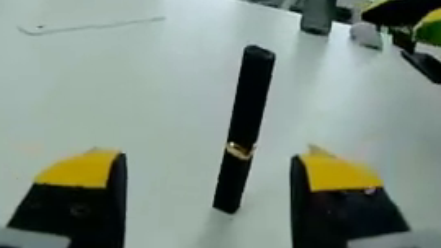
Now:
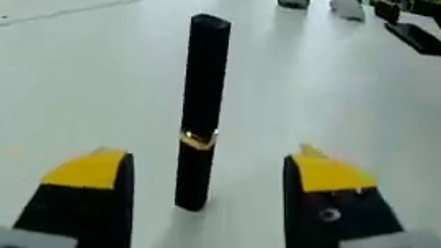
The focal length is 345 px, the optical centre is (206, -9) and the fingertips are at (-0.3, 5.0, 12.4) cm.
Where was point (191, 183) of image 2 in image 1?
[230, 188]
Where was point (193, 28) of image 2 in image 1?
[245, 58]
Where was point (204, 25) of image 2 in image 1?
[256, 56]
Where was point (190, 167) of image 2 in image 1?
[230, 174]
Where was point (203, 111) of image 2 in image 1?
[248, 126]
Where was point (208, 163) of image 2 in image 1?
[246, 172]
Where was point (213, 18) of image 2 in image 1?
[261, 50]
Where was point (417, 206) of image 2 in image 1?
[426, 216]
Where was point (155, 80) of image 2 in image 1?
[181, 97]
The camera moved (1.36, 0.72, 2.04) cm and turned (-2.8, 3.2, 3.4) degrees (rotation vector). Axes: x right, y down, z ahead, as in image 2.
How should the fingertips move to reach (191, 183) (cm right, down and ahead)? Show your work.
In image 1: (230, 188)
Lens distortion: too large to triangulate
Depth by eye: about 14.8 cm
Right of the camera: about -0.7 cm
Down from the camera: about 9.3 cm
From the fingertips = (right, down, depth) - fingertips = (-0.7, 9.3, 14.8) - (-0.3, 5.0, 12.4) = (-0.4, 4.3, 2.4) cm
Between the fingers? no
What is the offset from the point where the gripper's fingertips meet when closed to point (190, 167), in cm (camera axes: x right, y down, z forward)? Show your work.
In image 1: (230, 174)
Lens distortion: too large to triangulate
Depth by eye: about 14.6 cm
Right of the camera: about -0.8 cm
Down from the camera: about 8.2 cm
From the fingertips = (right, down, depth) - fingertips = (-0.8, 8.2, 14.6) - (-0.3, 5.0, 12.4) = (-0.5, 3.2, 2.2) cm
Between the fingers? no
